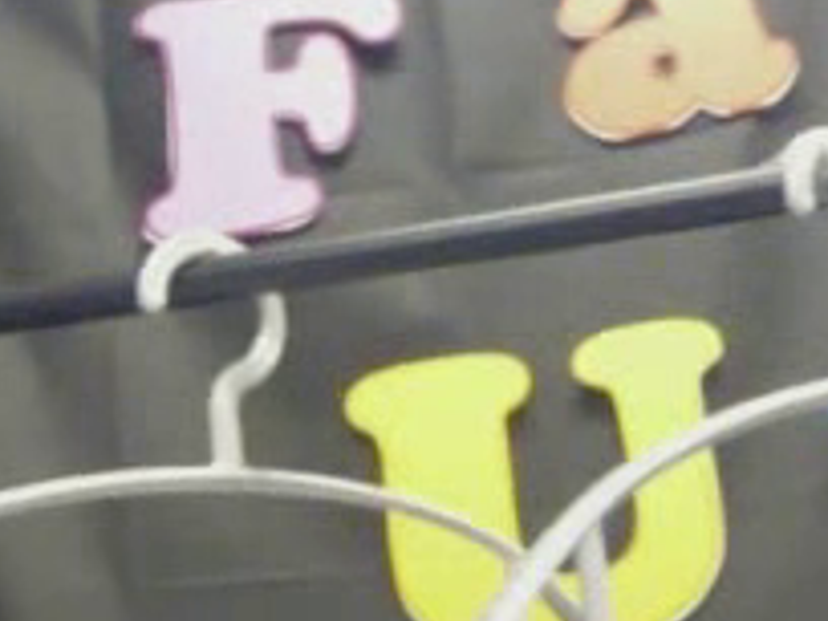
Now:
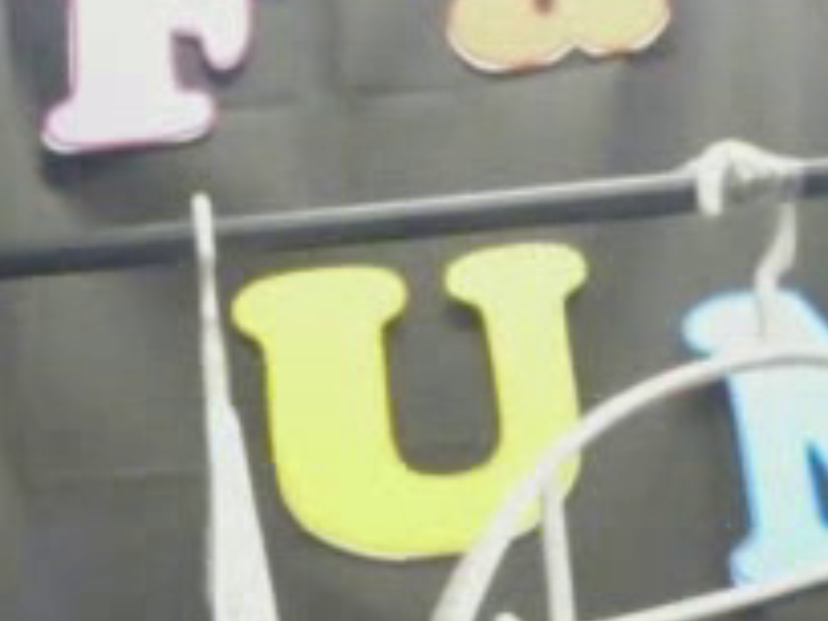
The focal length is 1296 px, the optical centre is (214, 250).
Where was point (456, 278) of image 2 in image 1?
[584, 359]
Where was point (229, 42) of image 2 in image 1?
[334, 123]
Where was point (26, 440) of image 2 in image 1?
[129, 549]
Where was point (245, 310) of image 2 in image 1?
[357, 404]
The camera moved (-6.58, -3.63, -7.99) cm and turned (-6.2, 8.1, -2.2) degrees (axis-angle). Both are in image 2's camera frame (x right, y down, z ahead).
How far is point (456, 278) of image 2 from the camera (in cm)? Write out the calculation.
Same point in image 1: (584, 359)
Lens distortion: too large to triangulate
Estimated depth: about 123.3 cm
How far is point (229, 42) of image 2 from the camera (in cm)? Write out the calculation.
Same point in image 1: (334, 123)
Lens distortion: too large to triangulate
Estimated depth: about 134.1 cm
